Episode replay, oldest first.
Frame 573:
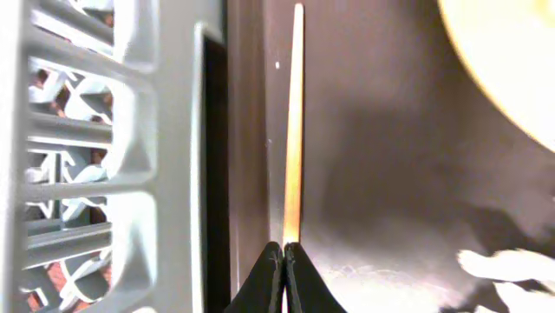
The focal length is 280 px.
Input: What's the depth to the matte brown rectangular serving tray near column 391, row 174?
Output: I'd estimate 12.3 centimetres.
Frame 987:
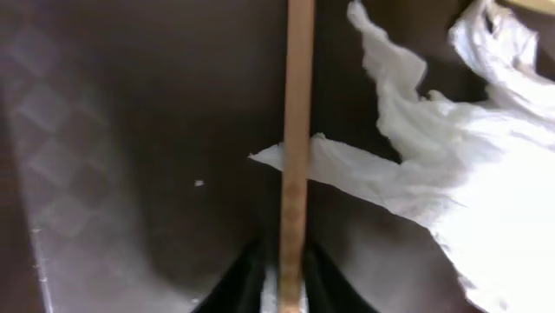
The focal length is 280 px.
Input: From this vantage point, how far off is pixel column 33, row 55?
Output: That's 8.4 centimetres.
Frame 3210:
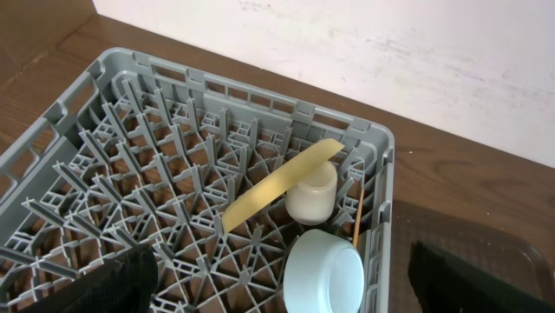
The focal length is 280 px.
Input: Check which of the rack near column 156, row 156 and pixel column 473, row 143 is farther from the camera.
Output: Pixel column 473, row 143 is further.
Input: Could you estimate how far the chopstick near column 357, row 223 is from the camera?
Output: Looks like 45.4 centimetres.
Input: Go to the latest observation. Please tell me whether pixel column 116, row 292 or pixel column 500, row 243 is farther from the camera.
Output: Pixel column 500, row 243, I'd say.
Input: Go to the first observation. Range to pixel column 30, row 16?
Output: Somewhere near 6.8 centimetres.
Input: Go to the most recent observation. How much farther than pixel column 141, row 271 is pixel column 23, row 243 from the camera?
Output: 28.2 centimetres behind.
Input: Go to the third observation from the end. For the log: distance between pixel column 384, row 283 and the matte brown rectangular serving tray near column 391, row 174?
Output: Best guess: 4.7 centimetres.
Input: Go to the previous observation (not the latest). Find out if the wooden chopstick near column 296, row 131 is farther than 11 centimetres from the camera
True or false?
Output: false
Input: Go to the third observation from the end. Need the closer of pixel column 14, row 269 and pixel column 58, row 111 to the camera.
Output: Pixel column 14, row 269 is nearer the lens.
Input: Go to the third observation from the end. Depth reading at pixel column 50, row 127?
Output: The depth is 12.1 centimetres.
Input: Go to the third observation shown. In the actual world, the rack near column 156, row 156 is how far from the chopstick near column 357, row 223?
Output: About 32.1 centimetres.
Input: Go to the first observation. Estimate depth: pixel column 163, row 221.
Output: I'd estimate 10.6 centimetres.
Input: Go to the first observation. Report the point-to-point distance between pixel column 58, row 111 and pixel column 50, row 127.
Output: Around 9.2 centimetres.
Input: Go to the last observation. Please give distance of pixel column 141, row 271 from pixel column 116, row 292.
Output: Roughly 1.5 centimetres.
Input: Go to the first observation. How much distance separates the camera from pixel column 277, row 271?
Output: Roughly 7.2 centimetres from the viewpoint.
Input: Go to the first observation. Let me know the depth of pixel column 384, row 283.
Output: Depth: 12.2 centimetres.
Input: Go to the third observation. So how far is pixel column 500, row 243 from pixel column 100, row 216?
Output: Roughly 65.6 centimetres.
